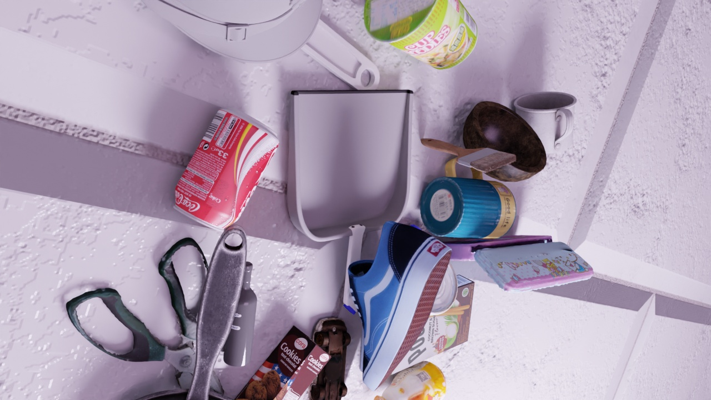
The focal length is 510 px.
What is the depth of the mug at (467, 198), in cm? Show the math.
Endpoints: (419, 201), (515, 200)
Real size ≈ 13.0 cm
Apparent size = √((515 - 419)² + (201 - 200)²) = 96 px
Depth = focal length × real size / apparent size = 510 × 13.0 / 96 = 69.1 cm
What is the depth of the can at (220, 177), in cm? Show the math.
Endpoints: (254, 119), (197, 222)
Real size ≈ 11.0 cm
Apparent size = √((254 - 197)² + (222 - 119)²) = 118 px
Depth = focal length × real size / apparent size = 510 × 11.0 / 118 = 47.5 cm
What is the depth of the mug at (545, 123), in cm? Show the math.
Endpoints: (513, 102), (576, 102)
Real size ≈ 9.1 cm
Apparent size = 576 - 513 = 63 px
Depth = focal length × real size / apparent size = 510 × 9.1 / 63 = 73.7 cm
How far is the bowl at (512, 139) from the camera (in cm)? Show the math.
Endpoints: (475, 105), (533, 175)
Real size ≈ 12.4 cm
Apparent size = √((533 - 475)² + (175 - 105)²) = 91 px
Depth = focal length × real size / apparent size = 510 × 12.4 / 91 = 69.5 cm
